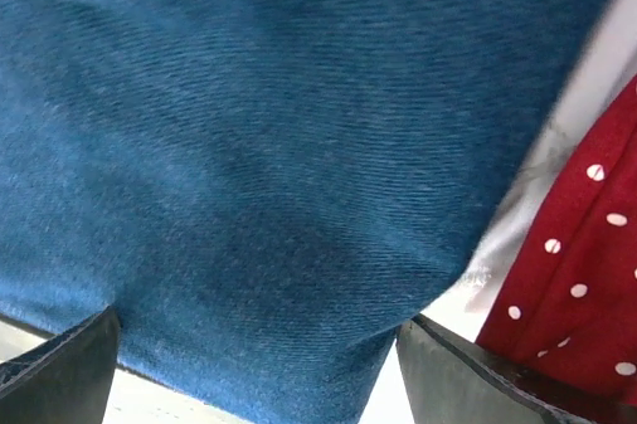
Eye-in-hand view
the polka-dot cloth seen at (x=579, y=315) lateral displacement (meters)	right by 0.07
